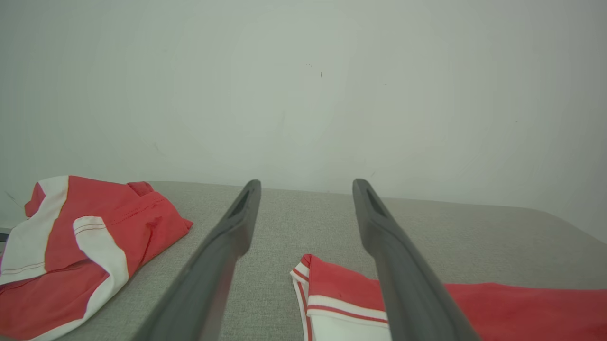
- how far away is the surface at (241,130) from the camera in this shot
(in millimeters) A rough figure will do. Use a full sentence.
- The camera sees the surface at (241,130) at a depth of 602 millimetres.
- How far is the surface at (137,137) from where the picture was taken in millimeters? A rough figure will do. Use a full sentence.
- Measured from the camera, the surface at (137,137) is 593 millimetres away.
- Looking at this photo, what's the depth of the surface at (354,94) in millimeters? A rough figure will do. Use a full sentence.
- Looking through the camera, the surface at (354,94) is about 587 millimetres away.
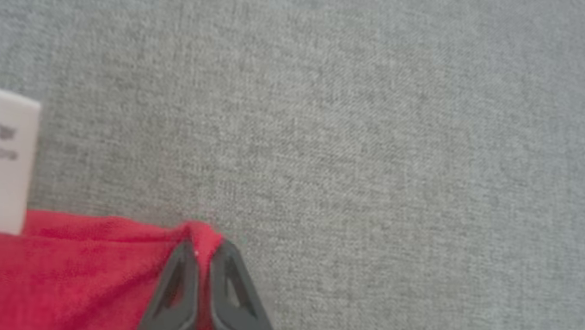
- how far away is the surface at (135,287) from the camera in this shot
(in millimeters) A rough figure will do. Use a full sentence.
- The camera sees the surface at (135,287) at a depth of 89 millimetres.
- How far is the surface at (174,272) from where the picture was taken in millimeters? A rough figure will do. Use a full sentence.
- Measured from the camera, the surface at (174,272) is 84 millimetres away.
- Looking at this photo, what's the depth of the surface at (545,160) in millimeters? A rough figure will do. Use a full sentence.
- Looking through the camera, the surface at (545,160) is about 157 millimetres away.
